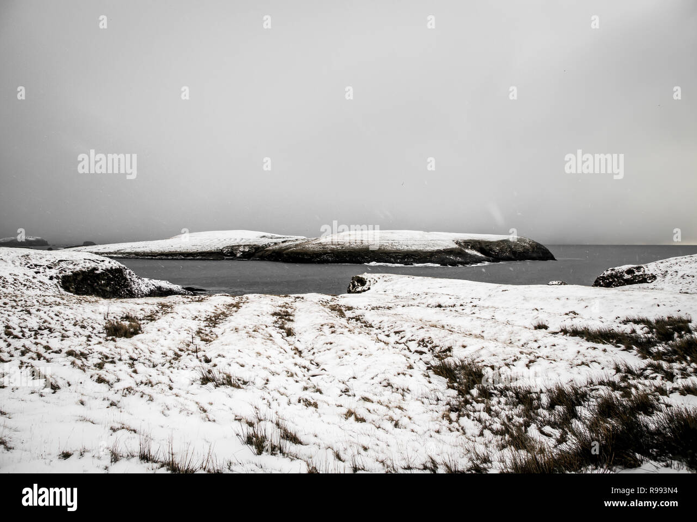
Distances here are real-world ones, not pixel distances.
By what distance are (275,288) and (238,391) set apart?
3451 centimetres

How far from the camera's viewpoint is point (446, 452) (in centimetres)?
434

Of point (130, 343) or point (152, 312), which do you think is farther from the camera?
point (152, 312)

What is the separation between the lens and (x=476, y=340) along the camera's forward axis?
9870mm

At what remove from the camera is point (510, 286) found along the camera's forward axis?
23.6 m

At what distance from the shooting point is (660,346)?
8.24 m

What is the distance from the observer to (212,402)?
567cm

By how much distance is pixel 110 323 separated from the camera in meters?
10.1

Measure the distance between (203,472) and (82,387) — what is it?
4.66m

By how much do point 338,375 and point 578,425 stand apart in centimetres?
553

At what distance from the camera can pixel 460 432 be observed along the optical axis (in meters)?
5.08

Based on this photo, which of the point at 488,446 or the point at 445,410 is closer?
the point at 488,446

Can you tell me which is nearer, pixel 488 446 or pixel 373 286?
pixel 488 446

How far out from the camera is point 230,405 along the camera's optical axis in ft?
18.4

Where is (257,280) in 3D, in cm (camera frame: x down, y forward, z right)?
(390, 4907, -1753)

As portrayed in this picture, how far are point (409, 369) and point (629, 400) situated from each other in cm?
477

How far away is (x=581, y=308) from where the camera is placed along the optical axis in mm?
14465

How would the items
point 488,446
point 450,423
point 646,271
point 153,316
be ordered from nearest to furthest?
point 488,446
point 450,423
point 153,316
point 646,271

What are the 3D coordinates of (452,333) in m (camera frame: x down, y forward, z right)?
(3.16, 10.92, 4.52)

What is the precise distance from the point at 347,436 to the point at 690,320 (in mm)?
13938

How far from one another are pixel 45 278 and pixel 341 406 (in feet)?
100
